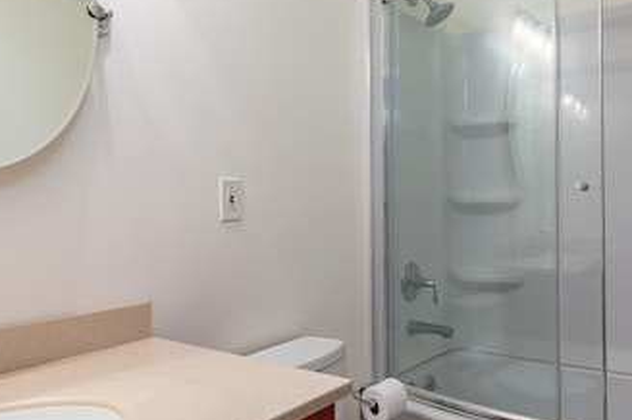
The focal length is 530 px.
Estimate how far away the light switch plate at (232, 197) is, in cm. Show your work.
Edge pixels: (229, 177), (230, 222)
True span ~ 12.3 cm
Span in the image = sqrt((230 - 229)**2 + (222 - 177)**2) = 45 px
Distance from the camera = focal length * true span / span in the image = 530 * 12.3 / 45 = 144.9 cm
